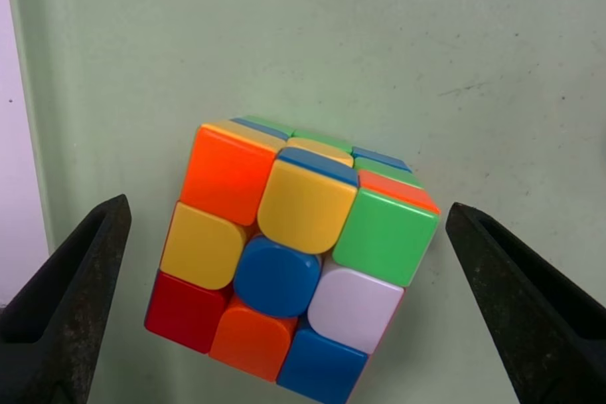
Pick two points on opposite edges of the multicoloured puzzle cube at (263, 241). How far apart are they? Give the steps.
Physical size: about 5.5 cm
Edge pixels: (175, 206), (401, 297)
Size in pixels = sqrt((401 - 175)^2 + (297 - 206)^2) = 244 px
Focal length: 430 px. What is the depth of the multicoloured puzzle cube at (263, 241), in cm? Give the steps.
Depth = focal length * physical size / size in pixels = 430 * 5.5 / 244 = 9.7 cm
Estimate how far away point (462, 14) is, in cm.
12.3
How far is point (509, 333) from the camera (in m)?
0.094
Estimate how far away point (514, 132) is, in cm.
12.9
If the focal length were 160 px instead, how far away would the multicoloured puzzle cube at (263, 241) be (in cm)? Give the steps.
Depth = focal length * physical size / size in pixels = 160 * 5.5 / 244 = 3.6 cm
